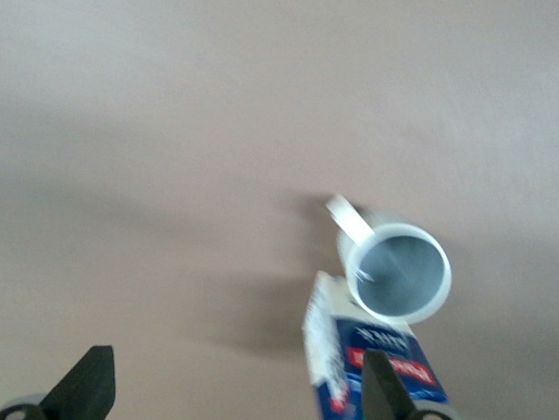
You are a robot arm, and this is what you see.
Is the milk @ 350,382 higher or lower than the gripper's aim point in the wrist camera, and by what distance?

61 mm down.

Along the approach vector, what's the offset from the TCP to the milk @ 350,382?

Close to 113 mm.

